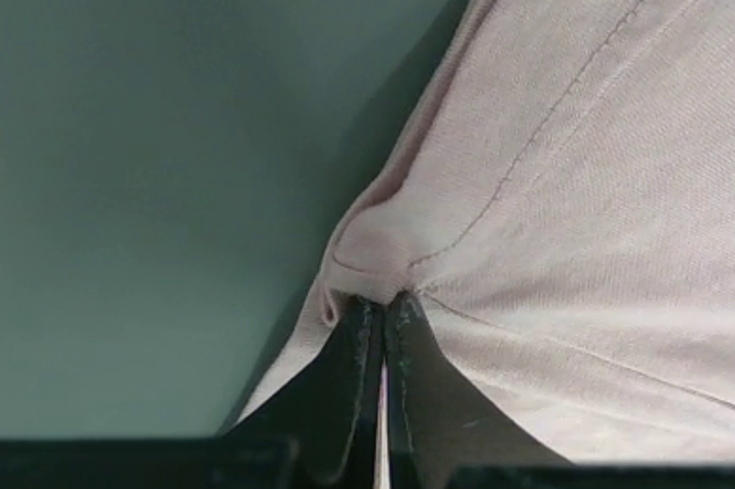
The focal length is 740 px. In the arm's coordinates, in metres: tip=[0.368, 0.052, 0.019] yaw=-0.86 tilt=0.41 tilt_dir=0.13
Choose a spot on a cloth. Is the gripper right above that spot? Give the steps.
Cloth: at (669, 201)
Where the gripper would land: (381, 305)
Gap right in the image ≈ 0.059 m
Gap up in the image ≈ 0.019 m
Image right, in the arm's axes = (cos(yaw), sin(yaw)) = (cos(-0.86), sin(-0.86)) = (0.652, -0.758)
Image up, in the arm's axes = (-sin(yaw), cos(yaw)) = (0.758, 0.652)
Move = gap right * image right + gap up * image up = 0.059 * (0.652, -0.758) + 0.019 * (0.758, 0.652) = (0.053, -0.032) m
Goal = tip + move = (0.368, 0.052) + (0.053, -0.032) = (0.421, 0.020) m
Length of the move = sqrt(0.053^2 + (-0.032)^2) = 0.062 m
Lined up (within 0.02 m)? 0.062 >= 0.02, so no
